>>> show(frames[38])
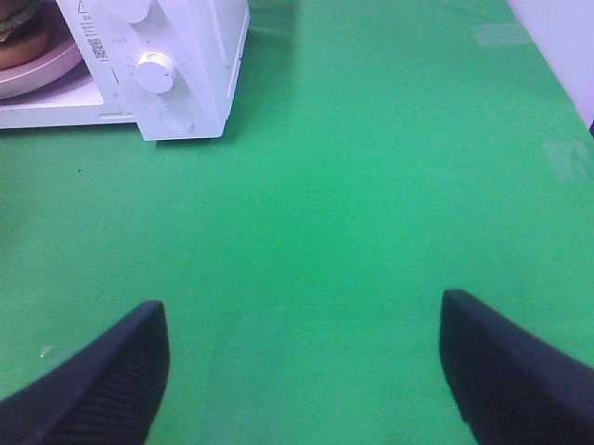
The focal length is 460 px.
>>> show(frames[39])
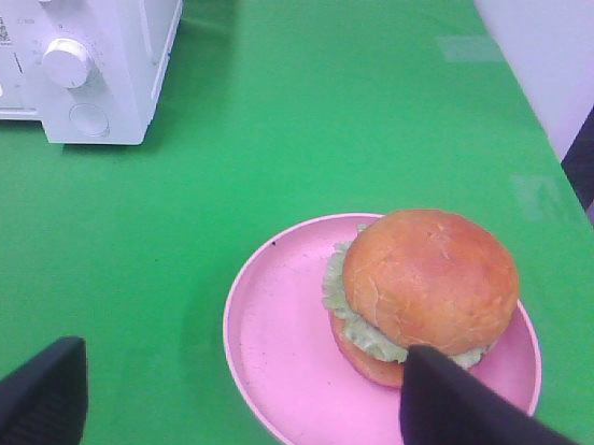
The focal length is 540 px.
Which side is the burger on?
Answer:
right
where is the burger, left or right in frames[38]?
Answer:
left
